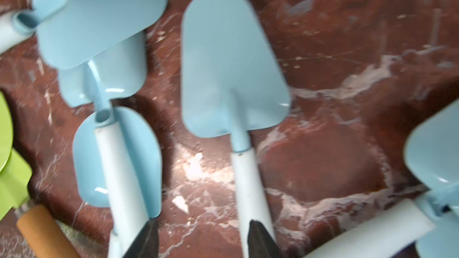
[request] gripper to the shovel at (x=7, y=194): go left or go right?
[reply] Left.
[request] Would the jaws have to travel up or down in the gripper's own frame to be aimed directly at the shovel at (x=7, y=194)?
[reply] Down.
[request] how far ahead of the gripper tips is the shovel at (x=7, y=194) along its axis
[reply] Roughly 8.3 cm.
